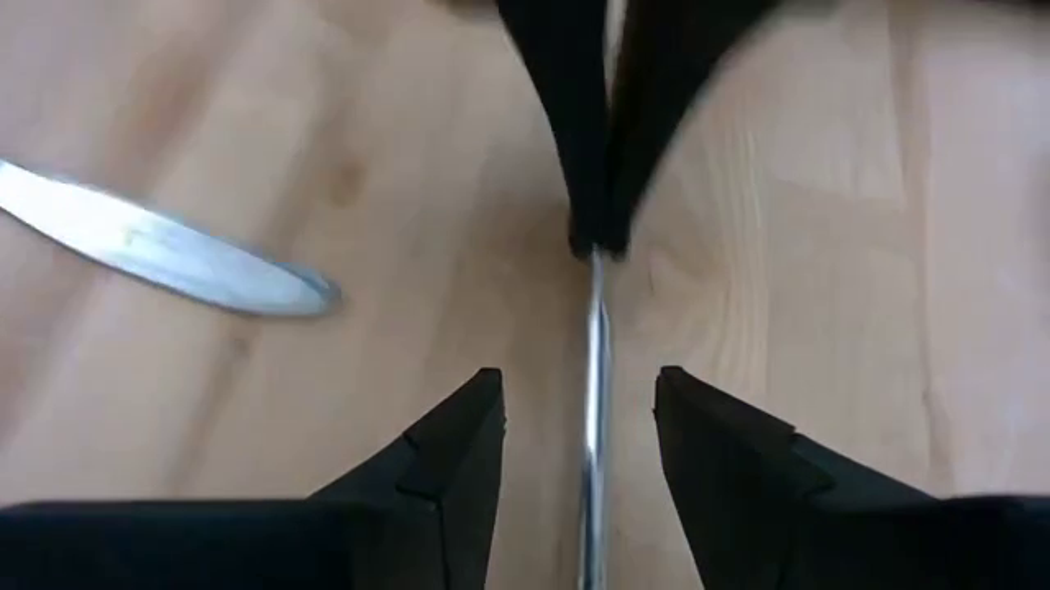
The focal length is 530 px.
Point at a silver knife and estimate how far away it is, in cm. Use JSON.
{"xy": [136, 240], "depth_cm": 15.1}
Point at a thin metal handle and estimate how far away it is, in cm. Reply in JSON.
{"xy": [599, 351], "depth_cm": 15.1}
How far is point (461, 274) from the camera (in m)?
0.16
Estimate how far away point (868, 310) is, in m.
0.16
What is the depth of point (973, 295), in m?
0.17
